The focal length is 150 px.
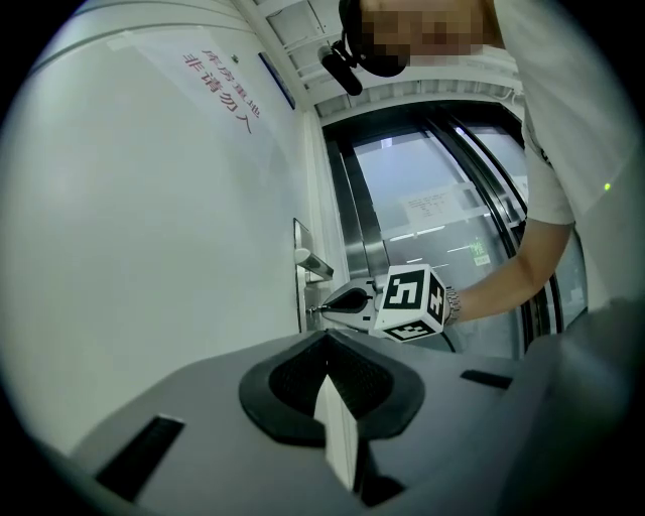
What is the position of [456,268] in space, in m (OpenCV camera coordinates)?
(0.649, 0.057, 0.601)

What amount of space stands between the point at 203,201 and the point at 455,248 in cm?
93.1

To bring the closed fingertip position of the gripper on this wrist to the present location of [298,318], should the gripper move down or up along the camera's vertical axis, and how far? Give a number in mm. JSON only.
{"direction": "down", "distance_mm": 59}

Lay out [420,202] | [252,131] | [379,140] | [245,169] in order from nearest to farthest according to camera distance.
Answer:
[245,169]
[252,131]
[420,202]
[379,140]

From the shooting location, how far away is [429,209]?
719mm

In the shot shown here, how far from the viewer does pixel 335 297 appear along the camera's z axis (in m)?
0.284

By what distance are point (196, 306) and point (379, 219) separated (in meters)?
0.863

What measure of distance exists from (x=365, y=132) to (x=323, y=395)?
1617mm

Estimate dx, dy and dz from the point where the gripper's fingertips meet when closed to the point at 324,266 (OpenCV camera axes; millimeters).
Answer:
(-6, -38, 126)

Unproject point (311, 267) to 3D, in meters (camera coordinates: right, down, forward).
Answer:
(-0.015, 0.015, 0.209)

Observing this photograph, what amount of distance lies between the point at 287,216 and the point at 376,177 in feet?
2.756

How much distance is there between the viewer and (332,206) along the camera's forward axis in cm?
50.2

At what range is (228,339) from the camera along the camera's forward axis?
0.409 ft

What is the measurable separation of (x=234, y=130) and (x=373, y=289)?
13.50 inches

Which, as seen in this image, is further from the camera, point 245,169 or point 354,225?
point 354,225

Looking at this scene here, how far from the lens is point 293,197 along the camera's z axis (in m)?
0.346

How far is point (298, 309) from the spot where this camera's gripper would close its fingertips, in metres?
0.173

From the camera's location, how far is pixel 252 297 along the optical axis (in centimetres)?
17.1

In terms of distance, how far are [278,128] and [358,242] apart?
0.612 m

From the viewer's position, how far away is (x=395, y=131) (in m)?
0.960

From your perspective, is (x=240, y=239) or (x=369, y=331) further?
(x=369, y=331)

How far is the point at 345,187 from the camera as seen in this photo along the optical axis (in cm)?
87.3

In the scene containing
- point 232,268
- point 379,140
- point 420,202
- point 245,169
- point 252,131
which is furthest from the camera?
point 379,140

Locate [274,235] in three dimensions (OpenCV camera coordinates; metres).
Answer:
(-0.081, -0.036, 0.246)

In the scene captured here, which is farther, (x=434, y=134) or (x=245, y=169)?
(x=434, y=134)

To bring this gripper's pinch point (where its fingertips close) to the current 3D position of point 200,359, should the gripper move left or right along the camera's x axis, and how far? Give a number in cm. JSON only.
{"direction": "left", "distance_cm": 11.1}

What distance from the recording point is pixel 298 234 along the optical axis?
32.3 cm
